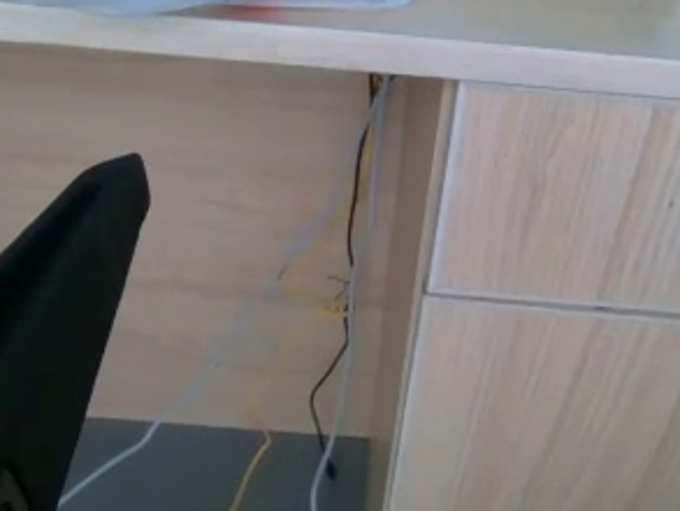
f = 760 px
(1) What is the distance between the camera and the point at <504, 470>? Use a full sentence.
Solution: Along the camera's viewing axis, the point at <504, 470> is 522 mm out.
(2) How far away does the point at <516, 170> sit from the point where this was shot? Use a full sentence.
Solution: The point at <516, 170> has a depth from the camera of 364 mm.
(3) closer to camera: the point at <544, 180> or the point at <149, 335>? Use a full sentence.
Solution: In the comparison between the point at <544, 180> and the point at <149, 335>, the closer to the camera is the point at <544, 180>.
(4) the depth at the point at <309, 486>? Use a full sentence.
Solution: From the lens, the point at <309, 486> is about 1193 mm away.
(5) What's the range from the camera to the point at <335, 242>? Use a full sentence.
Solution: From the lens, the point at <335, 242> is about 1000 mm away.
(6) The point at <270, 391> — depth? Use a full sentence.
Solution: From the lens, the point at <270, 391> is about 1212 mm away.
